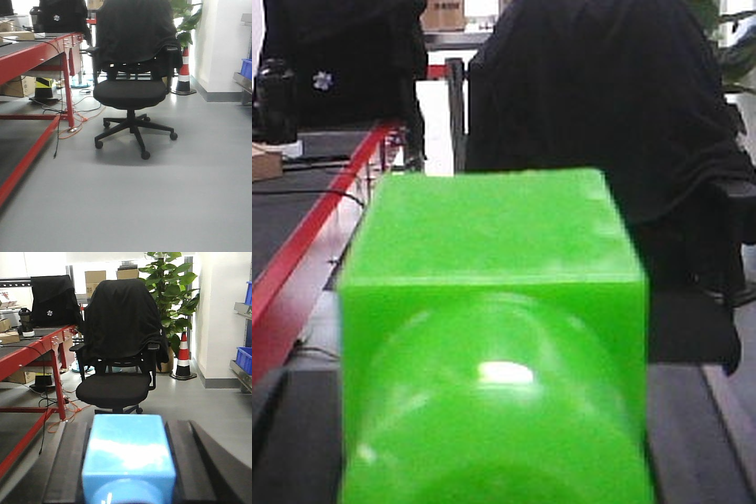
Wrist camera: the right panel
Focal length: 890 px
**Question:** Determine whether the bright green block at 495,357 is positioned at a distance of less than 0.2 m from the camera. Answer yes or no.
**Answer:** Yes

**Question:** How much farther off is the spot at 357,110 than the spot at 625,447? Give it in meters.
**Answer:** 2.23 m

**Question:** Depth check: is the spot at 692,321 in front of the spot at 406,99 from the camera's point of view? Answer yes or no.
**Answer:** Yes

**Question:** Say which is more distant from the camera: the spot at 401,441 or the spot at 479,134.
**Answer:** The spot at 479,134

